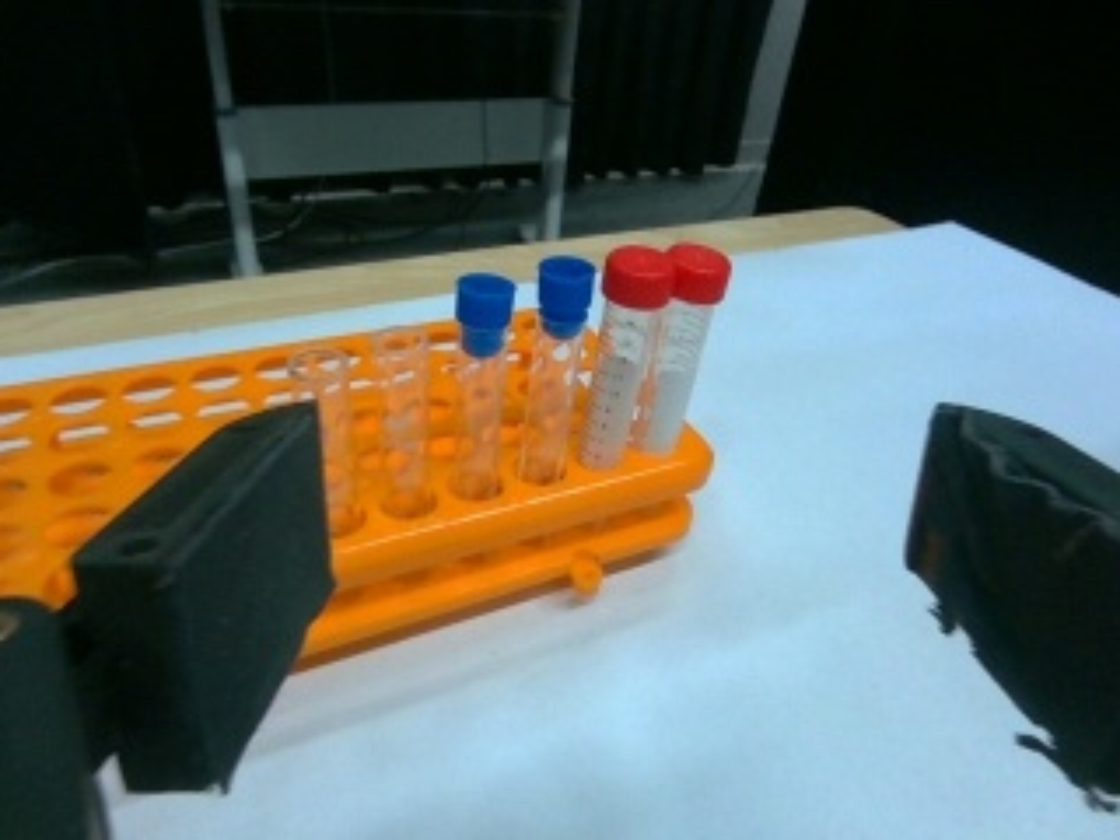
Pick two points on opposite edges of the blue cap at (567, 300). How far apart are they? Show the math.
True size ≈ 2.3 cm
Endpoints: (567, 257), (567, 337)
Apparent size = 337 - 257 = 80 px
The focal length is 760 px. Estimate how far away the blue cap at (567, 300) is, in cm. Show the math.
Depth = focal length · true size / apparent size = 760 · 2.3 / 80 = 21.8 cm
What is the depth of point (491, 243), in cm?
203.0
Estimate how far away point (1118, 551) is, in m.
0.063
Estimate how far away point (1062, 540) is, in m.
0.069
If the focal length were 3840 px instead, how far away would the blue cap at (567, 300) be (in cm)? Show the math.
Depth = focal length · true size / apparent size = 3840 · 2.3 / 80 = 110.4 cm
